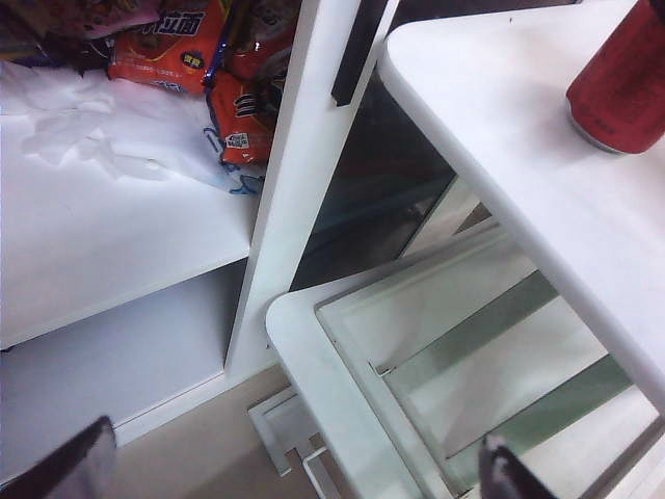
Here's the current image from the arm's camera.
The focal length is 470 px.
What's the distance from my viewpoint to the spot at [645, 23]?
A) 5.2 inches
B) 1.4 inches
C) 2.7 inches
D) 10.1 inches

D) 10.1 inches

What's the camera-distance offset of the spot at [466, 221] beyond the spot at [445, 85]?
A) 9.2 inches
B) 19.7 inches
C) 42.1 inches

B) 19.7 inches

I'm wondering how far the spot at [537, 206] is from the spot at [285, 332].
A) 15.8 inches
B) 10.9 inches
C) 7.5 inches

A) 15.8 inches

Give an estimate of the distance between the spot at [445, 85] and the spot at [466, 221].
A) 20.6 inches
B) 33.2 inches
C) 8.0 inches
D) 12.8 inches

A) 20.6 inches

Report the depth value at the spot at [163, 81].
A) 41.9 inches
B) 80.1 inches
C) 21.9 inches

C) 21.9 inches

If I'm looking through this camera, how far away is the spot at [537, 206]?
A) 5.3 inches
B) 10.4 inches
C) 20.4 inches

B) 10.4 inches

